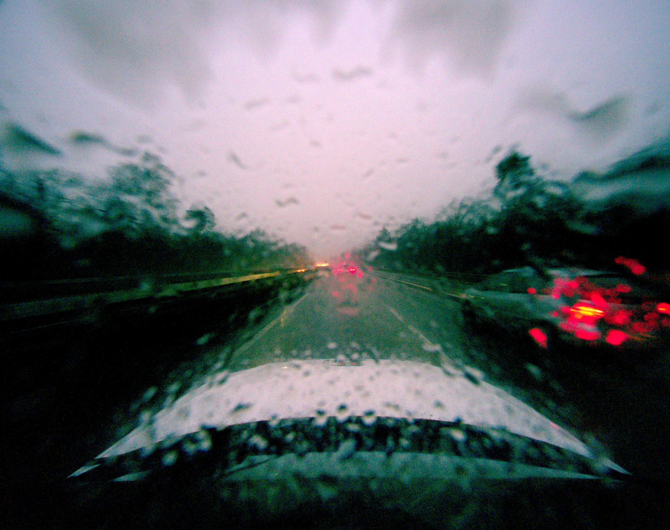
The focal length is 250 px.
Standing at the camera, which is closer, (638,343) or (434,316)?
(638,343)

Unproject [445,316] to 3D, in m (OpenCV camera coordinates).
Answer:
(3.04, 1.51, 7.19)

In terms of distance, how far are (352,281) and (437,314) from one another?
49.9ft

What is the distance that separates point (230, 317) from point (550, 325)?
6797mm

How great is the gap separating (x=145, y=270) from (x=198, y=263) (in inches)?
1664

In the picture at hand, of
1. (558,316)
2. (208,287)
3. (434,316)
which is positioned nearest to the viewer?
(558,316)

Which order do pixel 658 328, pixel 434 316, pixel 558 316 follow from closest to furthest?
pixel 658 328 → pixel 558 316 → pixel 434 316

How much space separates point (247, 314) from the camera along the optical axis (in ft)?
24.5

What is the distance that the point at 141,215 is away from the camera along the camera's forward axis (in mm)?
43471

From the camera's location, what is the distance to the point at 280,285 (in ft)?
43.7

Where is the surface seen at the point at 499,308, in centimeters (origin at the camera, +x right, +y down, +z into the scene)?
(327, 92, 515)

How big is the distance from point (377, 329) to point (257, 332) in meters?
2.79

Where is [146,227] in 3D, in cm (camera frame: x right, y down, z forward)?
(-3349, -615, 4350)

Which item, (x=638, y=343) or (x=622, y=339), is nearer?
(x=638, y=343)

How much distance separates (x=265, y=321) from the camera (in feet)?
22.4

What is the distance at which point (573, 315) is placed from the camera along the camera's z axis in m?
3.54

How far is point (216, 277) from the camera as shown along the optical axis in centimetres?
765

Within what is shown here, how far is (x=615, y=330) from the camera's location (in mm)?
2818

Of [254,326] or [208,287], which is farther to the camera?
[208,287]

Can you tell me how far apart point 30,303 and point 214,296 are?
3972 millimetres

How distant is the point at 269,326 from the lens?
6378 millimetres

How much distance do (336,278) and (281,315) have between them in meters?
15.2

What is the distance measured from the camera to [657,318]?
269 cm
